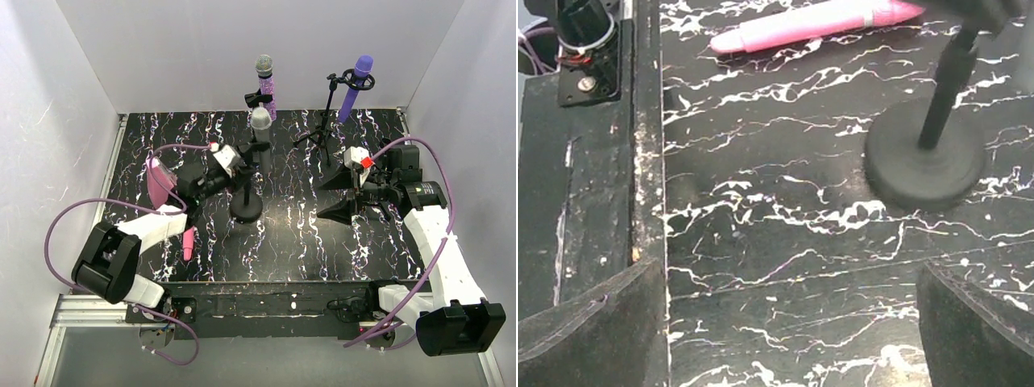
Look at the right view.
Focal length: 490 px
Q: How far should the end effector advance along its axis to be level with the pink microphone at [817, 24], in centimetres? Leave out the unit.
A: 40.6
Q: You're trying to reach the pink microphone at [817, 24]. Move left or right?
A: right
